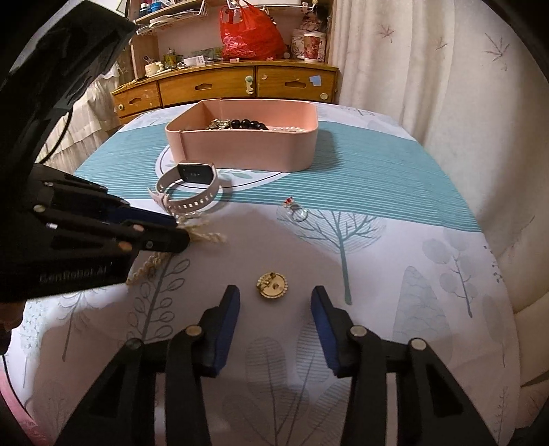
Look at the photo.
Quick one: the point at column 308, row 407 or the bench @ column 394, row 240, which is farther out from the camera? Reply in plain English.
Probably the bench @ column 394, row 240.
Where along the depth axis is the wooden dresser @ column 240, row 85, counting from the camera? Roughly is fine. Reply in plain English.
The camera is 73 cm from the wooden dresser @ column 240, row 85.
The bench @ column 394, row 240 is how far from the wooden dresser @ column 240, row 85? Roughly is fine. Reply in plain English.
About 91 cm.
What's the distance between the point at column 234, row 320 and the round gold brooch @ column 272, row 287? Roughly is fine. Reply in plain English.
That's roughly 3 cm.
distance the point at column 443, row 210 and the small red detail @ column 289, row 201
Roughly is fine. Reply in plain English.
My estimate is 19 cm.
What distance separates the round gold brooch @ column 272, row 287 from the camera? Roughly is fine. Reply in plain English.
Its depth is about 13 cm.
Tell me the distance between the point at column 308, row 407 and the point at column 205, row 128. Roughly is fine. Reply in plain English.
Somewhere around 35 cm.
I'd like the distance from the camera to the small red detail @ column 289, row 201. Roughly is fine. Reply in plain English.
About 17 cm.
